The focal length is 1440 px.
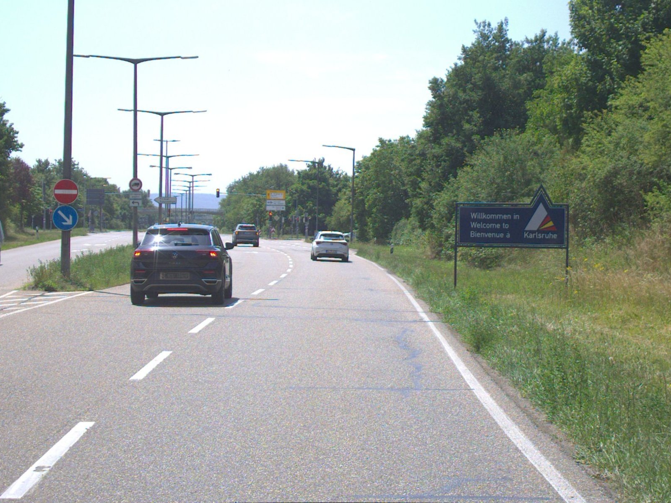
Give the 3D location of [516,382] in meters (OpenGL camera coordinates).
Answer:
(1.78, -1.28, -14.17)

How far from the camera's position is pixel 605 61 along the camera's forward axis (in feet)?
175

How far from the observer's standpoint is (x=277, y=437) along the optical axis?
34.2ft

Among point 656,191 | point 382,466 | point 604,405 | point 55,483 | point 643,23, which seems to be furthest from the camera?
point 643,23

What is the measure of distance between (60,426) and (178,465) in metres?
1.97

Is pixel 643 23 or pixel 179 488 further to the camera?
pixel 643 23

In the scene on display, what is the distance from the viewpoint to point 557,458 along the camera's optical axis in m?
9.48

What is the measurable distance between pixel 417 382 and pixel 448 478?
552 cm

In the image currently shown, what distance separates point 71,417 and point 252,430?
5.22ft

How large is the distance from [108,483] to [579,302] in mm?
20677

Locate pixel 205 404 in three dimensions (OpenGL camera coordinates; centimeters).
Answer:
(-110, -129, -1219)

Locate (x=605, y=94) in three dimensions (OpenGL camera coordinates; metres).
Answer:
(9.85, 5.70, -52.40)

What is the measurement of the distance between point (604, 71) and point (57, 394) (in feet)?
139

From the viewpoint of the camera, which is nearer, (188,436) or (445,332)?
(188,436)

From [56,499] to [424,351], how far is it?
33.5ft

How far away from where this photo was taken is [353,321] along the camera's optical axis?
22.8 m

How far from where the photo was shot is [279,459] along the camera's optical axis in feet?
30.6

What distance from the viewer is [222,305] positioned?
86.8 ft

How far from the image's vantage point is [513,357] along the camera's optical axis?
610 inches

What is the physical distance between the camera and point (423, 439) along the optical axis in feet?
33.8

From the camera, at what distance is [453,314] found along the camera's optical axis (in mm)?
25432

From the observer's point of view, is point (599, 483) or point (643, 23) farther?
point (643, 23)

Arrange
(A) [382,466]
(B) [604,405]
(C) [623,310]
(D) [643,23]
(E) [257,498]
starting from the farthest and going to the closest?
(D) [643,23], (C) [623,310], (B) [604,405], (A) [382,466], (E) [257,498]
